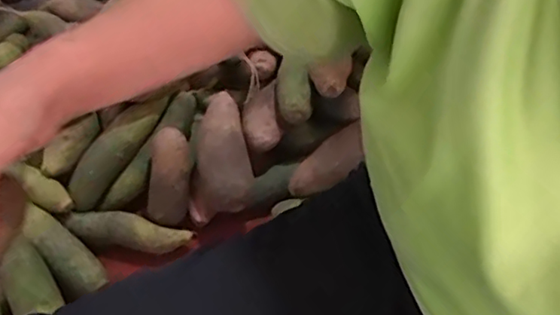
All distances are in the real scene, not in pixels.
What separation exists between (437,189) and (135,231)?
635 millimetres

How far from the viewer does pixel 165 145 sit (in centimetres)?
84.5

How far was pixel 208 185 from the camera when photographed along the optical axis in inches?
32.49

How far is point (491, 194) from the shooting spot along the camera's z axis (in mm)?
255

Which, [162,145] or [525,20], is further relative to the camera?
[162,145]

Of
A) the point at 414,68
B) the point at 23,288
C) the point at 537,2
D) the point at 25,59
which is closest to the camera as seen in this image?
the point at 537,2

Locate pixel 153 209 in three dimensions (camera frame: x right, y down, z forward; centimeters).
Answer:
(-18.2, 7.4, 84.7)

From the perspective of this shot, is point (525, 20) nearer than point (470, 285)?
Yes

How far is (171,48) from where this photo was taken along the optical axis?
42.5 cm

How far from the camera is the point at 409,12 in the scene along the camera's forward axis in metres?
0.273

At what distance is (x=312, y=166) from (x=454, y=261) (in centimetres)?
57.0

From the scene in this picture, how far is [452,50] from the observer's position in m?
0.249

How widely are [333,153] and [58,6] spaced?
0.609 metres

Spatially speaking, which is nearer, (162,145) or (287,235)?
(287,235)

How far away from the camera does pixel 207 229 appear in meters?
0.883

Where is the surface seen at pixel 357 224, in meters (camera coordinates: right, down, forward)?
(0.058, 0.050, 0.439)

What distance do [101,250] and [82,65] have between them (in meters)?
0.535

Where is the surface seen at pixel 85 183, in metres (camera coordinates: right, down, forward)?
(-0.284, 0.038, 0.862)

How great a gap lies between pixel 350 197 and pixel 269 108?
1.617 ft

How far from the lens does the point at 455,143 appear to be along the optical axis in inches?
10.20

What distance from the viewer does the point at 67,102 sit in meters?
0.387

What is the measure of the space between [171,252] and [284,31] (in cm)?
54.9

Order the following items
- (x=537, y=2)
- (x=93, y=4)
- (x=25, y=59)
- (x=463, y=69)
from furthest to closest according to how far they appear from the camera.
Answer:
(x=93, y=4)
(x=25, y=59)
(x=463, y=69)
(x=537, y=2)
